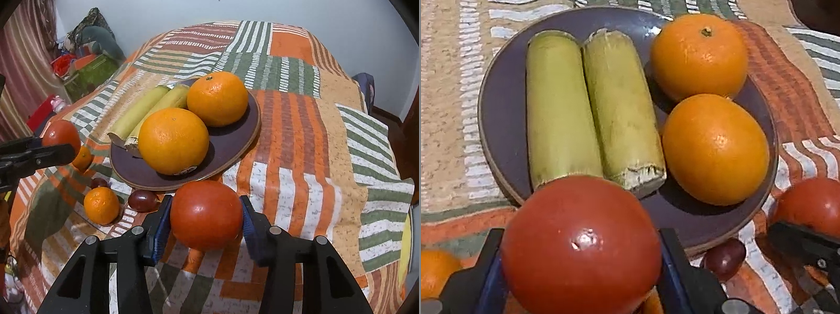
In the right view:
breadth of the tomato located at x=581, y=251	4.4 cm
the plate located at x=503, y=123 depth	20.9 cm
